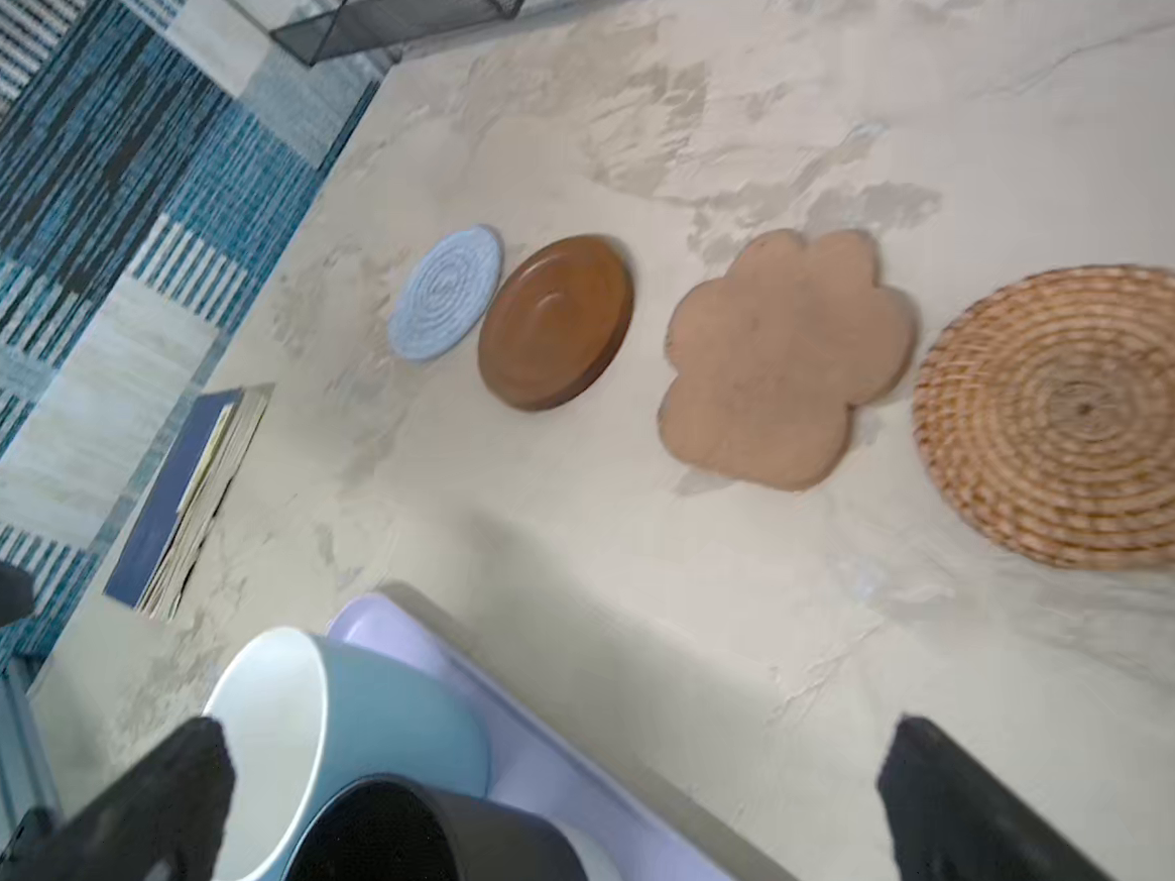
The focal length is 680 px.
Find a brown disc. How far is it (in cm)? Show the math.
Pixel: (1108, 407)
Endpoints: (1111, 266), (1111, 568)
Size in the image = 568 - 266 = 302 px
Physical size ≈ 10.4 cm
Distance = focal length × physical size / size in the image = 680 × 10.4 / 302 = 23.4 cm
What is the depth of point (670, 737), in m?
0.274
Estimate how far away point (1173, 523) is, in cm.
20.9
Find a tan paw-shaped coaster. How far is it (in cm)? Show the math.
Pixel: (793, 340)
Endpoints: (698, 467), (865, 234)
Size in the image = √((865 - 698)² + (467 - 234)²) = 287 px
Physical size ≈ 12.7 cm
Distance = focal length × physical size / size in the image = 680 × 12.7 / 287 = 30.1 cm
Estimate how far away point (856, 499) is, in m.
0.272
